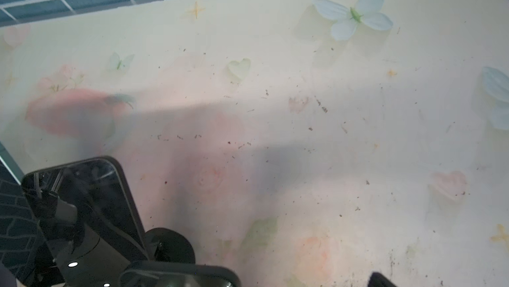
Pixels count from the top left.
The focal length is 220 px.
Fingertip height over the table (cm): 17
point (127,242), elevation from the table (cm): 10
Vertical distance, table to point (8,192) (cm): 11
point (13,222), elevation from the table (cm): 9
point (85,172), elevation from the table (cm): 13
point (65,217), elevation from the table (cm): 12
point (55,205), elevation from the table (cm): 12
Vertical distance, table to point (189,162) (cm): 0
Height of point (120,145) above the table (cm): 0
